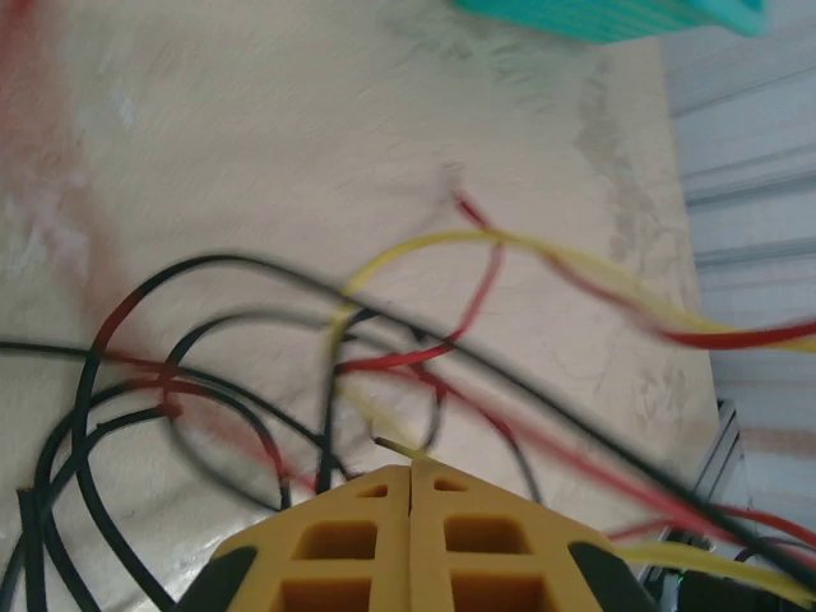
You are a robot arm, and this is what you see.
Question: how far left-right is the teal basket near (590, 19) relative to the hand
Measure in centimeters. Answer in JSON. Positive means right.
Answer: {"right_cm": 10.8}

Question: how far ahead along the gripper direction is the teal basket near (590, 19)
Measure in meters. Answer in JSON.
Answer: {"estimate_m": 0.264}

